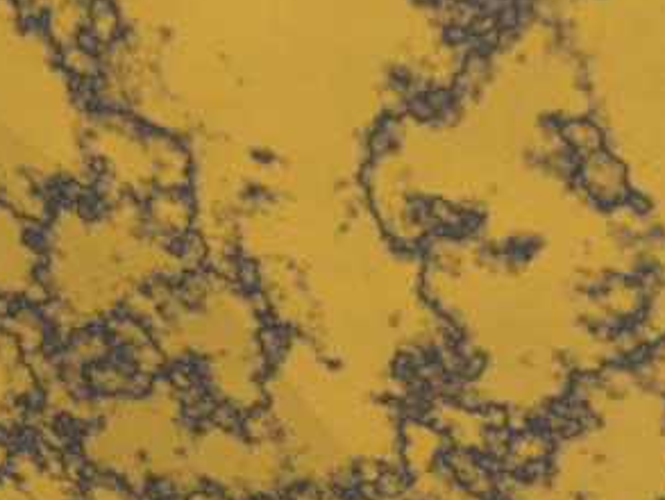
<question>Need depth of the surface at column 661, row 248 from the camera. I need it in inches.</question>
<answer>8.4 inches</answer>
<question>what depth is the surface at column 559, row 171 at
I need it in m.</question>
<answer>0.211 metres</answer>
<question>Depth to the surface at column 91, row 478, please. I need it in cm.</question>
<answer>28.9 centimetres</answer>
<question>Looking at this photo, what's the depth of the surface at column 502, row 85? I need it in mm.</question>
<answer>207 millimetres</answer>
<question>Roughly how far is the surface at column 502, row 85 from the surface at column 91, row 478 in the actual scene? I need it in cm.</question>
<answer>17.0 centimetres</answer>
